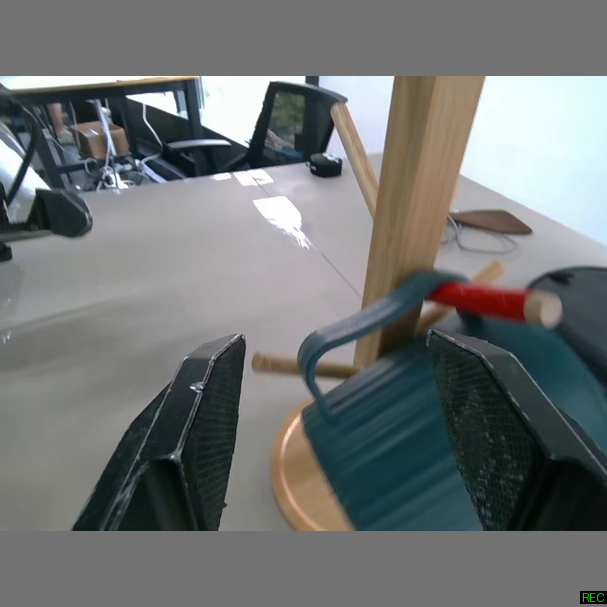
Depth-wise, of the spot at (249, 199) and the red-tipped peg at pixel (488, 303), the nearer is the red-tipped peg at pixel (488, 303).
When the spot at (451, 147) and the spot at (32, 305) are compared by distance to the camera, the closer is the spot at (451, 147).
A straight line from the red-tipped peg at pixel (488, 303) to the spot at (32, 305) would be 444 mm long.
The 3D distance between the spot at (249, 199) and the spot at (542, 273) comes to 448 mm.
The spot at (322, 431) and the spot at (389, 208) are 102 mm apart.
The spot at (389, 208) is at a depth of 162 mm.
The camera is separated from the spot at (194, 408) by 66 mm.
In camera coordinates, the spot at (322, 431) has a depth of 162 mm.
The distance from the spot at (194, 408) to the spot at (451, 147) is 145 mm.
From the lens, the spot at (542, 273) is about 470 mm away.
